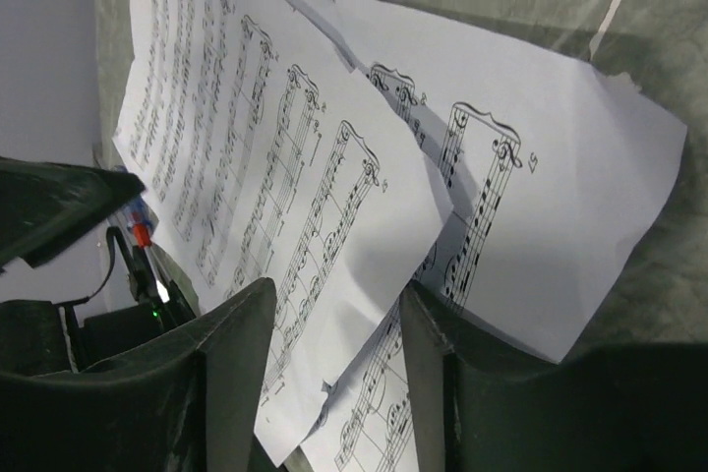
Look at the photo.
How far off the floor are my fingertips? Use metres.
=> About 0.023 metres.
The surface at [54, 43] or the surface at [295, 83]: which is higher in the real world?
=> The surface at [54, 43].
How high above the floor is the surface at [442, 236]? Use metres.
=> About 0.000 metres.
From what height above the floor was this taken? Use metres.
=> About 0.110 metres.
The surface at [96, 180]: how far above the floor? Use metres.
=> About 0.076 metres.
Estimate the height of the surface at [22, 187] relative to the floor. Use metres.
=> About 0.101 metres.
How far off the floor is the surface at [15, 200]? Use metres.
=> About 0.104 metres.
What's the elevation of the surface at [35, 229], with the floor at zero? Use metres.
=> About 0.100 metres.
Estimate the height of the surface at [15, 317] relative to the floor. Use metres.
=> About 0.112 metres.
